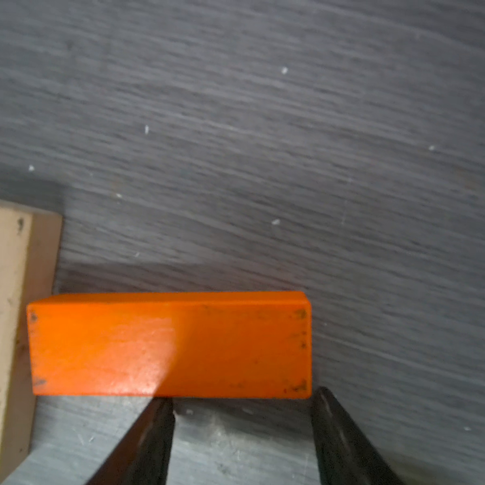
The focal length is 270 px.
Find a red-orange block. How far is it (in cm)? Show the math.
Position in the image: (212, 345)
Edge pixels: (29, 344), (311, 344)
Size in pixels = 311 - 29 = 282 px
True size ~ 8.6 cm
Depth = focal length * true size / size in pixels = 270 * 8.6 / 282 = 8.2 cm
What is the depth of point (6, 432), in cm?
9.3
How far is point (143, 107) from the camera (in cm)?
9.4
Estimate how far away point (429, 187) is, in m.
0.090
